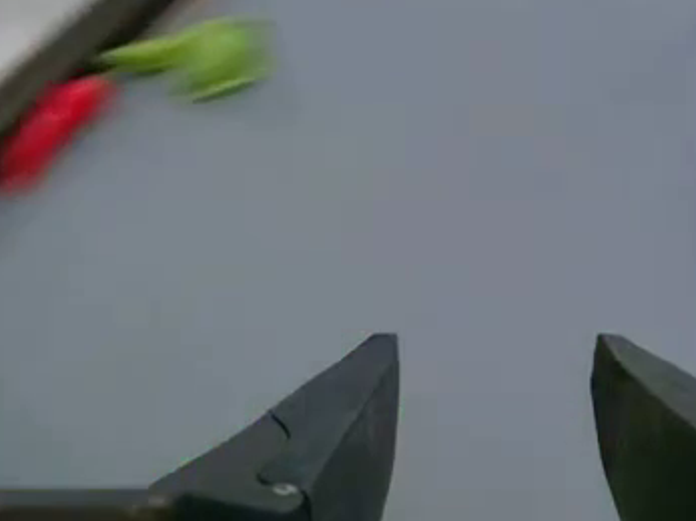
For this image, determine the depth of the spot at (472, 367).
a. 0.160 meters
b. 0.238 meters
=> b
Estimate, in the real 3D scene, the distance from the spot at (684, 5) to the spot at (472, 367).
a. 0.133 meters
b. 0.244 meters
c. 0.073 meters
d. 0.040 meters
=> b
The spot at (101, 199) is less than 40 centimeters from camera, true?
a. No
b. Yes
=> b
